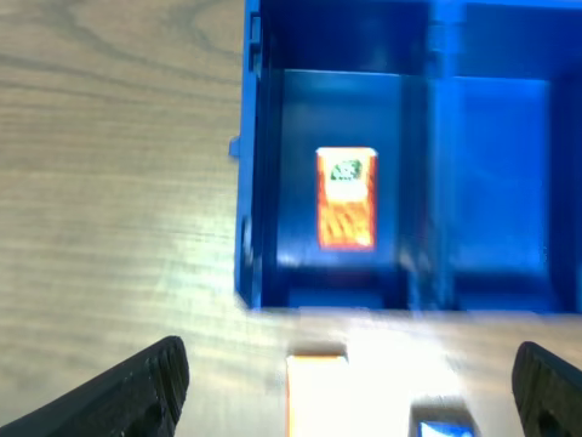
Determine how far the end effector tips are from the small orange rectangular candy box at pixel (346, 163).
approx. 0.150 m
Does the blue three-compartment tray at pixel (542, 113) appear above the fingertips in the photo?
yes
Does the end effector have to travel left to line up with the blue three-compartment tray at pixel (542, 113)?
no
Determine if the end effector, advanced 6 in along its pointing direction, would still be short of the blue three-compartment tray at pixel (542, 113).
yes
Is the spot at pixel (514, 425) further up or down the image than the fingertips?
down
